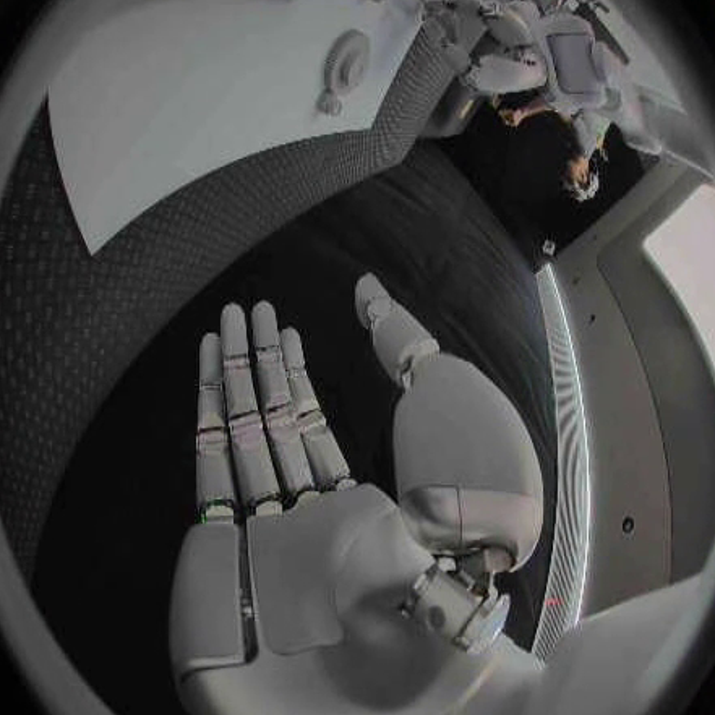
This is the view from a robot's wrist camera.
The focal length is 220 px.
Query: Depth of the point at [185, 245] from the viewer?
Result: The depth of the point at [185, 245] is 6.0 inches.
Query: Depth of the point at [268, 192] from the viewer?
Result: The depth of the point at [268, 192] is 8.6 inches.
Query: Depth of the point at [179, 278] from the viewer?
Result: The depth of the point at [179, 278] is 6.5 inches.
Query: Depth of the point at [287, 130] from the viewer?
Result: The depth of the point at [287, 130] is 6.7 inches.
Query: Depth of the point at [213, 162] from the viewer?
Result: The depth of the point at [213, 162] is 4.9 inches.
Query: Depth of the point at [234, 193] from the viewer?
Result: The depth of the point at [234, 193] is 6.7 inches.
